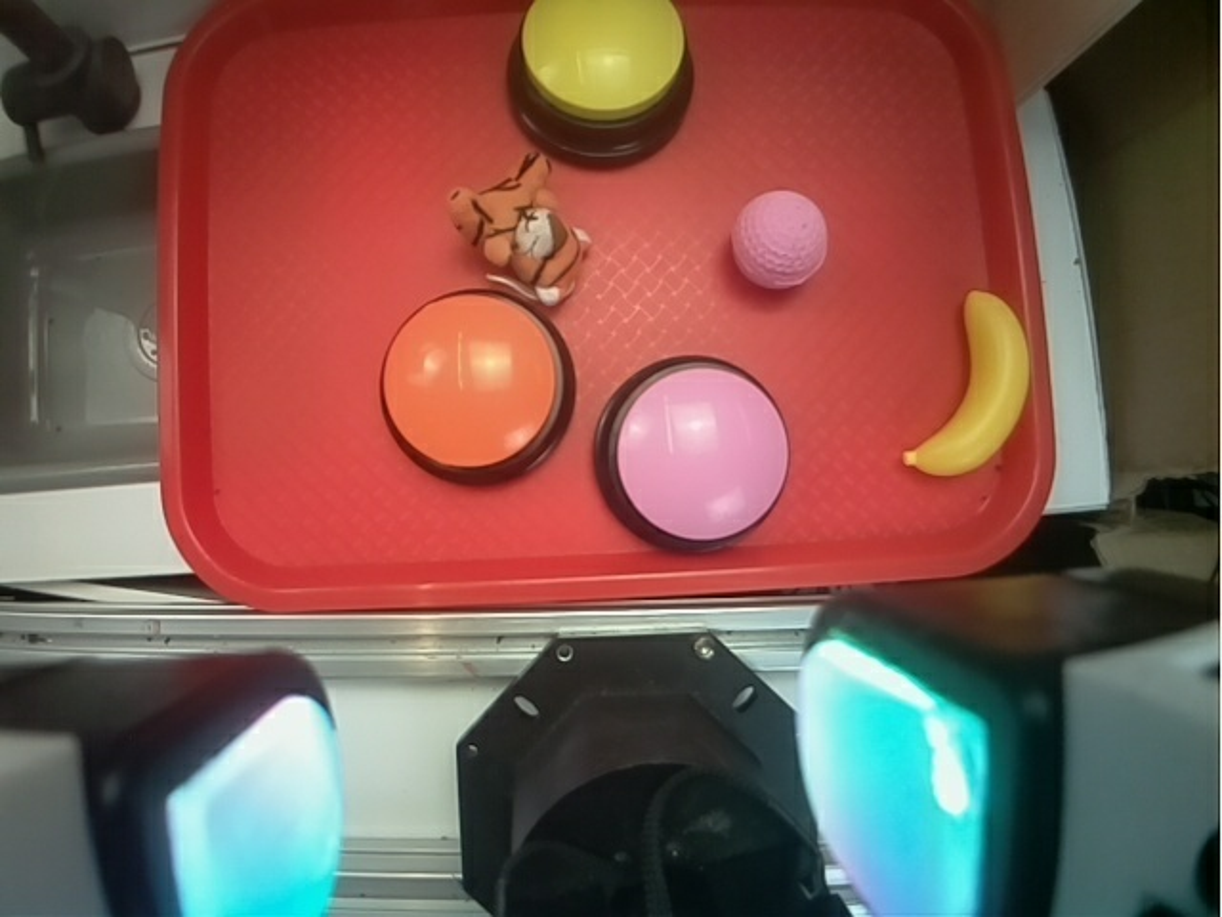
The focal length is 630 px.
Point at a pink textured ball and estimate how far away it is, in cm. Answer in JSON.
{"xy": [779, 241], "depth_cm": 25.9}
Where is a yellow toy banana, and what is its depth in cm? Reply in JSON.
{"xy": [978, 386], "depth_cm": 28.4}
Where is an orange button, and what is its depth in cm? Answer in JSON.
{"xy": [478, 381], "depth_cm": 26.1}
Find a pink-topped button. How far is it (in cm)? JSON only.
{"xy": [697, 451], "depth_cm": 26.1}
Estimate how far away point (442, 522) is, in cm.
28.9
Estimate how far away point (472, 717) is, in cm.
28.4
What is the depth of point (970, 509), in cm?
29.5
